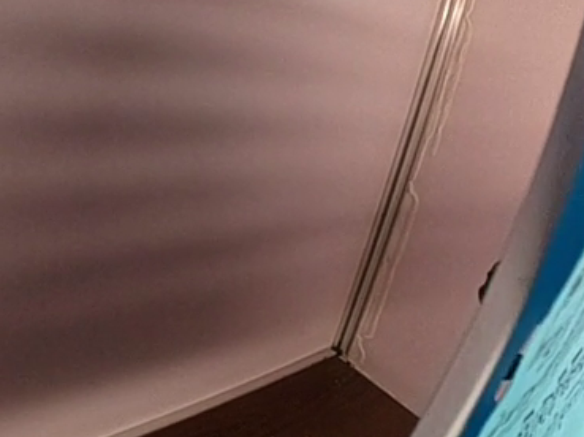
Query: Find the real distance, not the image one, between point 79,8 and point 173,298. Report lengths in centimeters. Just the number.
Result: 39.5
Query: Give me the difference in range between point 377,426 and point 79,8, the first being farther. Report lengths in centimeters. Just the number.
Result: 41.2
Query: What's the depth of point 271,431 in this frame in centimeters? Just the number.
Result: 79.5
Query: depth of point 173,298
Report lengths in centimeters. Just the number.
Result: 69.4
Query: What's the camera's distance to point 8,228 in centimeters? Just the number.
Result: 48.3
